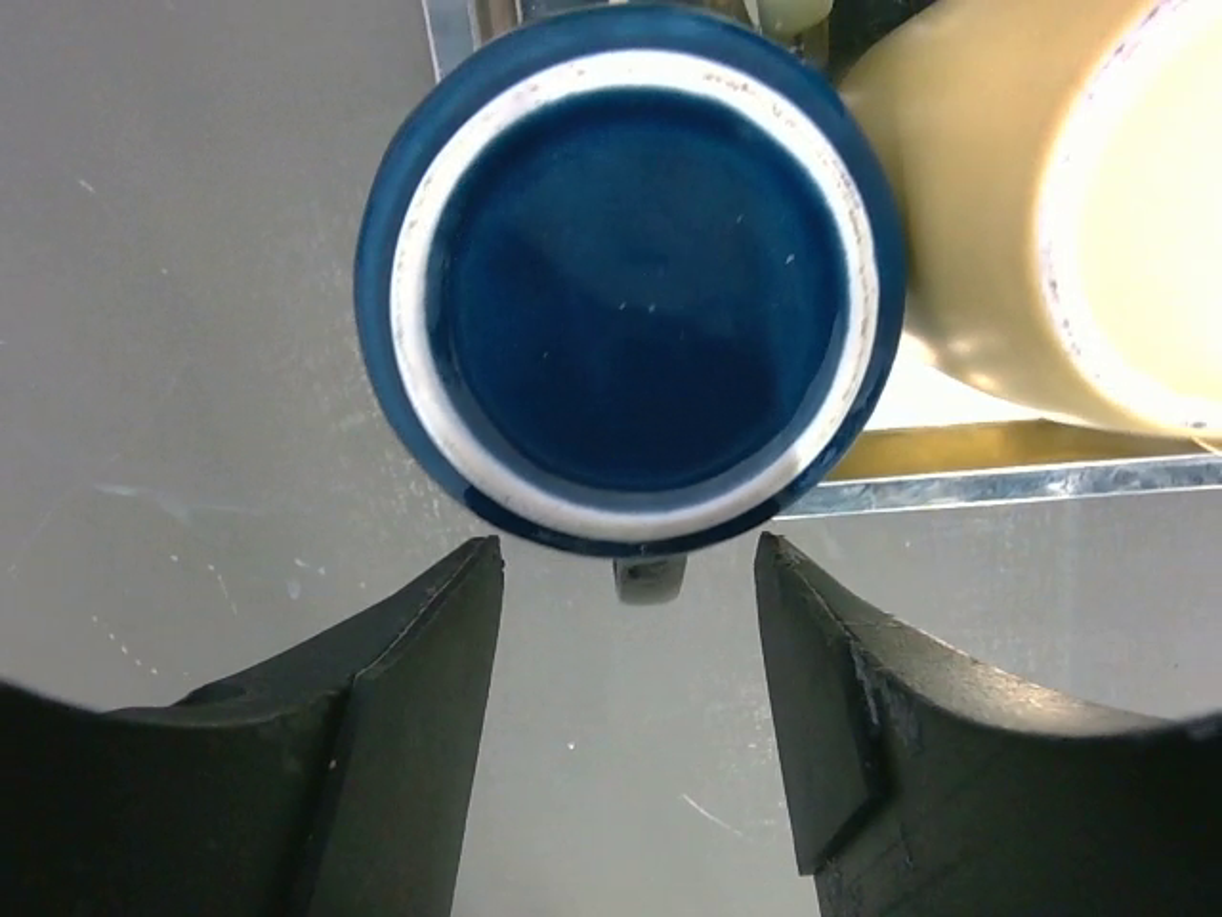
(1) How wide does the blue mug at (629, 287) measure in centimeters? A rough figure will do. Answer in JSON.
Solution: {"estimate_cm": 8}
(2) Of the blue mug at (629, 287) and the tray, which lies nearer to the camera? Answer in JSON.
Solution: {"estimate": "blue mug"}
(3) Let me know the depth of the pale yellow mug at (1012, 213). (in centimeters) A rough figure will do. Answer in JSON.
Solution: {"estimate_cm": 9}
